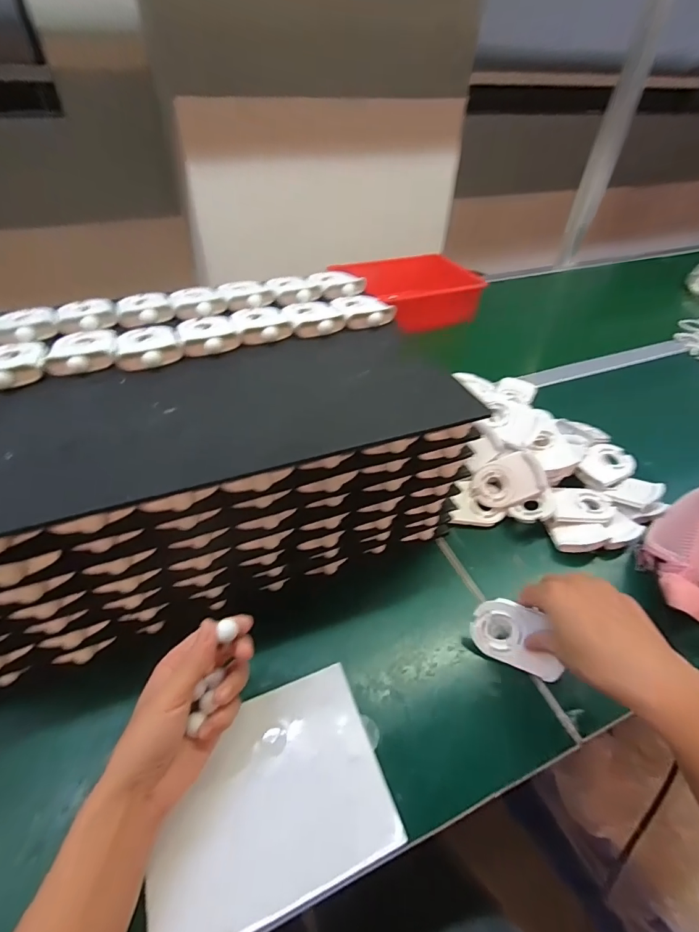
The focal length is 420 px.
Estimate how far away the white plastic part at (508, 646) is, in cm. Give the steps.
Opposite edges: (469, 627), (564, 668)
Real size ≈ 9.7 cm
Apparent size = √((564 - 469)² + (668 - 627)²) = 103 px
Depth = focal length × real size / apparent size = 420 × 9.7 / 103 = 39.6 cm
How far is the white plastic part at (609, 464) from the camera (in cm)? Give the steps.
Opposite edges: (576, 467), (636, 466)
Real size ≈ 8.0 cm
Apparent size = √((636 - 576)² + (467 - 466)²) = 60 px
Depth = focal length × real size / apparent size = 420 × 8.0 / 60 = 56.0 cm
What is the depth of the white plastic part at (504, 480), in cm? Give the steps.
Opposite edges: (472, 496), (540, 465)
Real size ≈ 9.2 cm
Apparent size = √((540 - 472)² + (496 - 465)²) = 75 px
Depth = focal length × real size / apparent size = 420 × 9.2 / 75 = 51.5 cm
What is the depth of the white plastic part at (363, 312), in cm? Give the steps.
Opposite edges: (330, 303), (395, 315)
Real size ≈ 7.9 cm
Apparent size = √((395 - 330)² + (315 - 303)²) = 66 px
Depth = focal length × real size / apparent size = 420 × 7.9 / 66 = 50.3 cm
